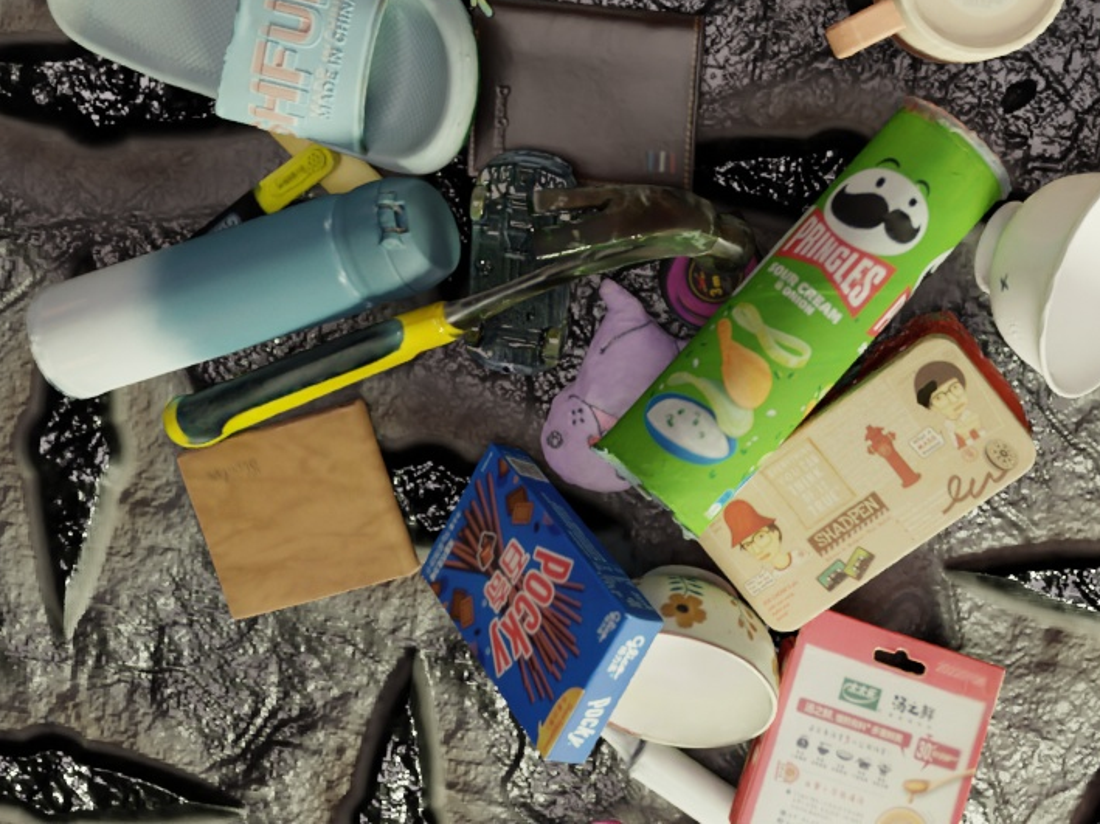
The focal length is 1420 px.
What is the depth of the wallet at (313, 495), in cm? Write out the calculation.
Edges: (205, 542), (392, 484)
Physical size ≈ 10.8 cm
Size in pixels = √((392 - 205)² + (542 - 484)²) = 196 px
Distance = focal length × physical size / size in pixels = 1420 × 10.8 / 196 = 78.2 cm
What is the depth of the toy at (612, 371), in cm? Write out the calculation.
Edges: (639, 300), (570, 484)
Physical size ≈ 10.5 cm
Size in pixels = √((639 - 570)² + (484 - 300)²) = 197 px
Distance = focal length × physical size / size in pixels = 1420 × 10.5 / 197 = 75.7 cm
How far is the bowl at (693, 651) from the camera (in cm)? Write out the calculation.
Edges: (688, 565), (688, 749)
Physical size ≈ 9.7 cm
Size in pixels = 749 - 565 = 184 px
Distance = focal length × physical size / size in pixels = 1420 × 9.7 / 184 = 74.9 cm
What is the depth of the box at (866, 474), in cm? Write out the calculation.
Edges: (732, 585), (998, 372)
Physical size ≈ 17.7 cm
Size in pixels = √((998 - 732)² + (585 - 372)²) = 341 px
Distance = focal length × physical size / size in pixels = 1420 × 17.7 / 341 = 73.7 cm
